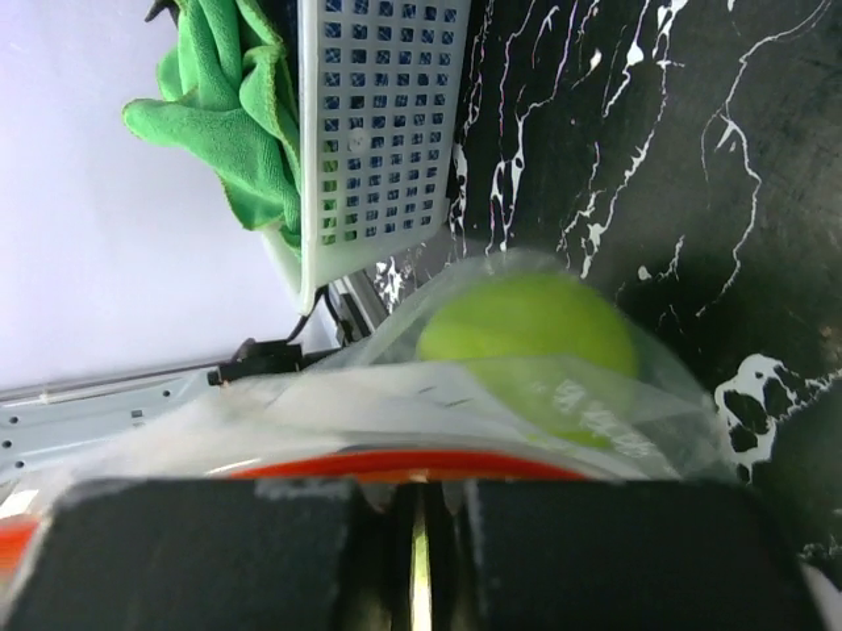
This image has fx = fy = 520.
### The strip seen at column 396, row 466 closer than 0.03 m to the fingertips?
no

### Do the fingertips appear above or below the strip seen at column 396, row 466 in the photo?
above

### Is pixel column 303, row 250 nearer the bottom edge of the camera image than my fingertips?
no

